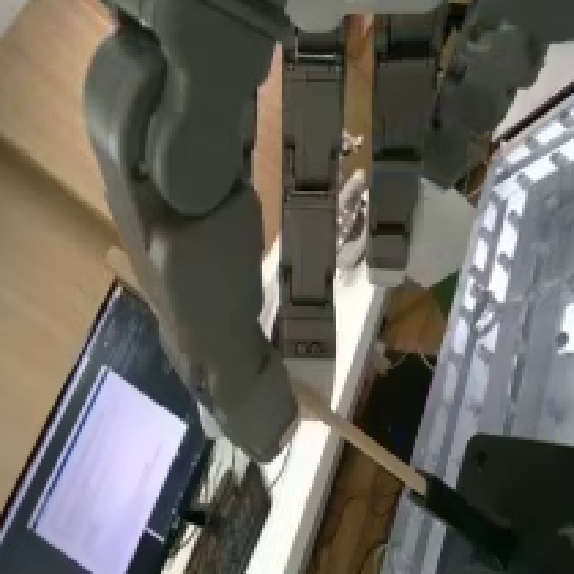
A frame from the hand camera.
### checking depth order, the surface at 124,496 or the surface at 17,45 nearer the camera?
the surface at 124,496

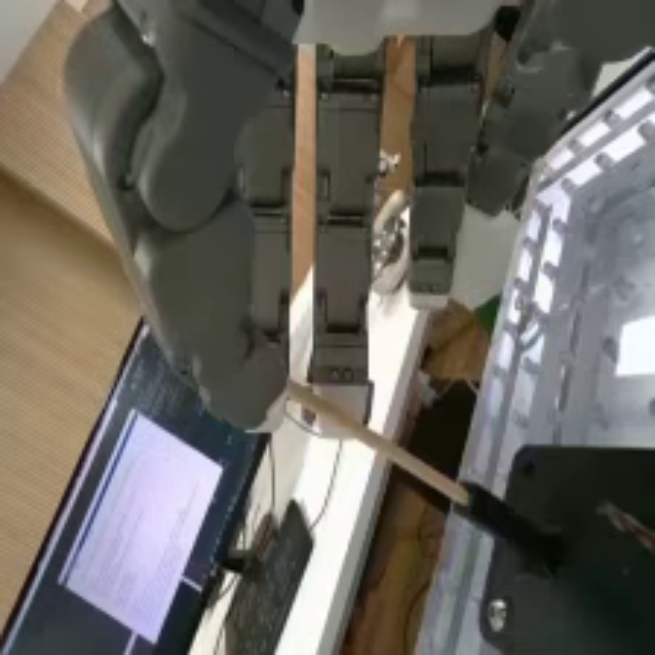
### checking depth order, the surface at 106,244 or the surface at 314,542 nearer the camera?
the surface at 314,542

